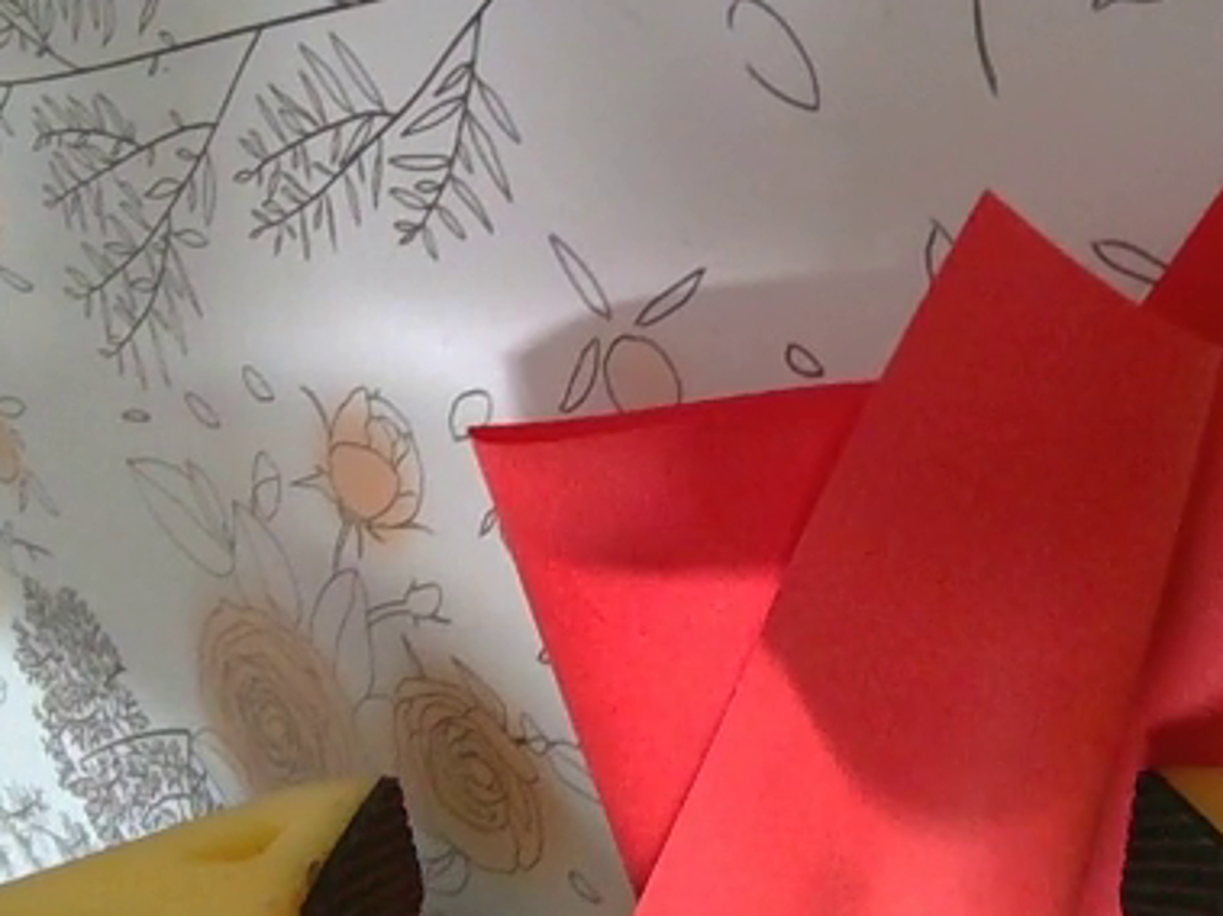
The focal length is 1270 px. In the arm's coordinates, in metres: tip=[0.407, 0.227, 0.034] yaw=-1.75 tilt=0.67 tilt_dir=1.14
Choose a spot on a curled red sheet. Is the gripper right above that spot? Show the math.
Curled red sheet: at (882, 633)
Where the gripper would land: (862, 752)
Offset right in the picture ~ 0.001 m
Offset up in the picture ~ 0.010 m
Picture right, in the arm's axes = (cos(yaw), sin(yaw)) = (cos(-1.75), sin(-1.75)) = (-0.178, -0.984)
Picture up, in the arm's axes = (-sin(yaw), cos(yaw)) = (0.984, -0.178)
Move = offset right * picture right + offset up * picture up = 0.001 * (-0.178, -0.984) + 0.010 * (0.984, -0.178) = (0.010, -0.003) m
Target = tip + move = (0.407, 0.227) + (0.010, -0.003) = (0.417, 0.224) m
Length of the move = sqrt(0.010**2 + (-0.003)**2) = 0.010 m
Lined up (within 0.02 m)? 0.010 < 0.02, so yes
